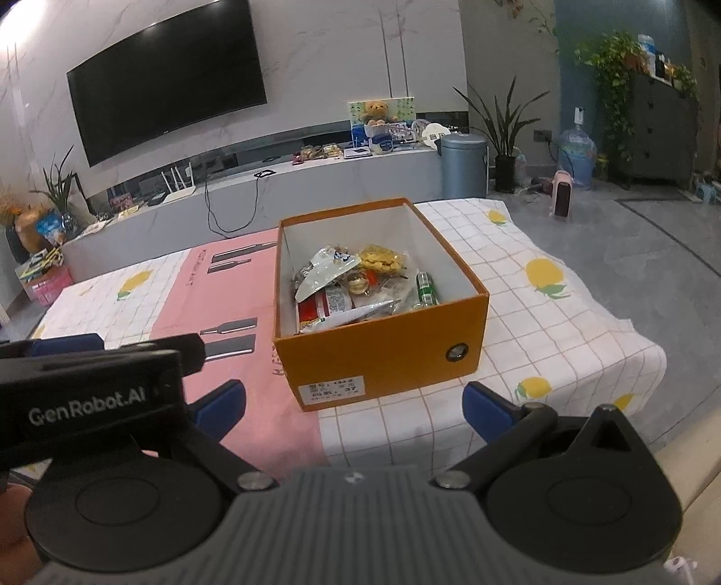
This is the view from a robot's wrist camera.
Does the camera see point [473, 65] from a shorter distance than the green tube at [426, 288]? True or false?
False.
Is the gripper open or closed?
Open
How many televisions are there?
One
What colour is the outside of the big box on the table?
The outside of the box is orange-brown.
